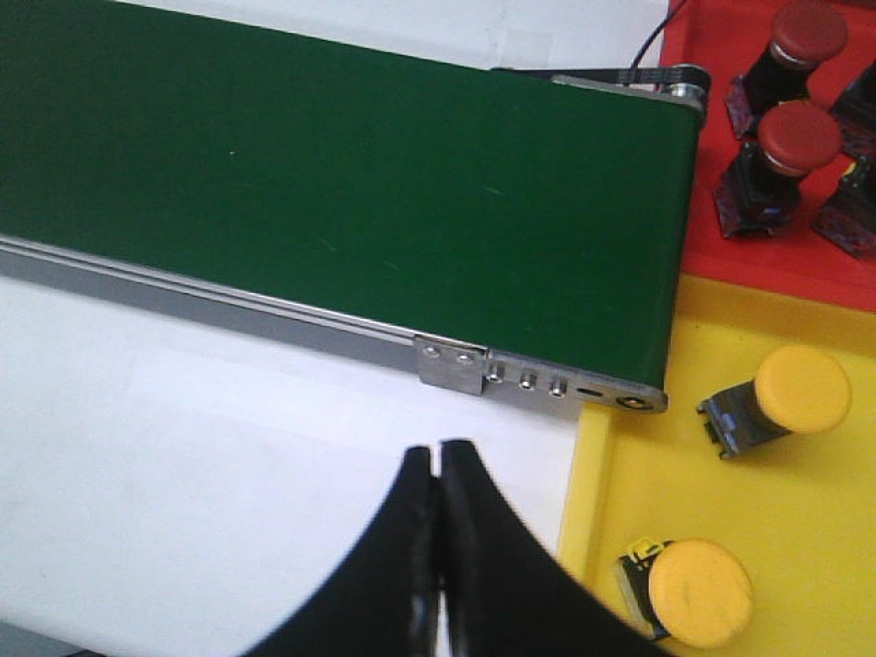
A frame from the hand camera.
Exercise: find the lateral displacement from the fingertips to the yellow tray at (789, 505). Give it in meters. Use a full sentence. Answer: Lining my fingers up with the yellow tray at (789, 505) takes a sideways move of 0.170 m to the right.
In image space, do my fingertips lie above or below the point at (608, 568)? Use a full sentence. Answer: In the picture, the fingertips are above the point at (608, 568).
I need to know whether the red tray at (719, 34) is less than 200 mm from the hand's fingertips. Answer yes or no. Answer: no
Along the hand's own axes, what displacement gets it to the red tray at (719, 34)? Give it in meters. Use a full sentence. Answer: Measured from the fingertips in the gripper's frame, the red tray at (719, 34) lies 0.181 m to the right, 0.085 m up and 0.384 m forward.
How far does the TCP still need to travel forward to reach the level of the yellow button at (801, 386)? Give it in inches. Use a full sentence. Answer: Measured along the approach axis, the fingertips are short of the yellow button at (801, 386) by 6.0 in.
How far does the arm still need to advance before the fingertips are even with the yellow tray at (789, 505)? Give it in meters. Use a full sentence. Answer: In the gripper's forward direction, the gap from the tips to the yellow tray at (789, 505) measures 0.183 m.
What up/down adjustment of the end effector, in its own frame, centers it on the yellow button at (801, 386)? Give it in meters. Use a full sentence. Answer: The gripper's vertical error to the yellow button at (801, 386), expressed in its own frame, is 0.055 m down.
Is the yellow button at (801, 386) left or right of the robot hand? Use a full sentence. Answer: To line up with the yellow button at (801, 386), the gripper must shift right.
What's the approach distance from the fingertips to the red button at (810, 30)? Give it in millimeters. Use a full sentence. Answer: Looking down the gripper's axis, the fingertips are behind the red button at (810, 30) by 279 mm.
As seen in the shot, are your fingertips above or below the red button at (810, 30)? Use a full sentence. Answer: The fingertips appear below the red button at (810, 30) in the shot.
